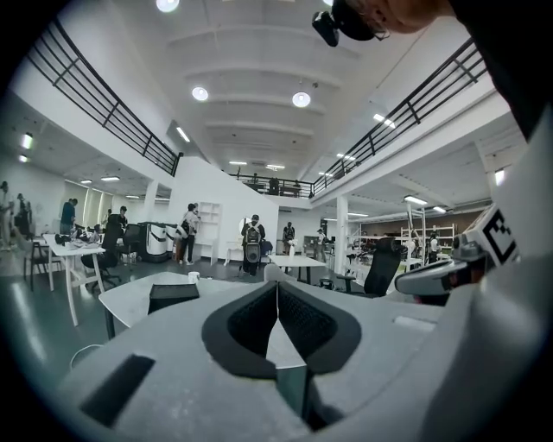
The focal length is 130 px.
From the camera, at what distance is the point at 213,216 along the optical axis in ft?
13.13

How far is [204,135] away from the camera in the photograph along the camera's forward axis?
18.433 feet

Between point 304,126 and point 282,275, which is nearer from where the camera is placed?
point 282,275

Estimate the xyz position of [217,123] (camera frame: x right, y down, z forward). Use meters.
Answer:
(-2.920, -4.676, 5.245)

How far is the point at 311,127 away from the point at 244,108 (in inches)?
125.17

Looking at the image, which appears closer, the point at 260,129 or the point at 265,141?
the point at 260,129

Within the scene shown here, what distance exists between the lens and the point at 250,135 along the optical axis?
6205 mm

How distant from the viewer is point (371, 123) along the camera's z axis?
4.02m

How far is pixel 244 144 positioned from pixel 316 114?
427.1 cm

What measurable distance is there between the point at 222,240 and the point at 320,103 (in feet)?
20.90

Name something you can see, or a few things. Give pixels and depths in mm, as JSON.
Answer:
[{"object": "cup", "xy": [194, 277], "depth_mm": 726}, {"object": "black box", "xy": [174, 296], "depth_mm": 476}]

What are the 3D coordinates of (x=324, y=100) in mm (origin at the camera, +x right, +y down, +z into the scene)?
(1864, -4605, 3899)

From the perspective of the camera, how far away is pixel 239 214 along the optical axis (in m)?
4.21

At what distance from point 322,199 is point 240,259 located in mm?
3930

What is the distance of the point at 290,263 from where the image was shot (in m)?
1.63

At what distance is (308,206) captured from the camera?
6268 mm

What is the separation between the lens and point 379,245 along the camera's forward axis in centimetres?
128.4

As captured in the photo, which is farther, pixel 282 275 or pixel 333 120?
pixel 333 120
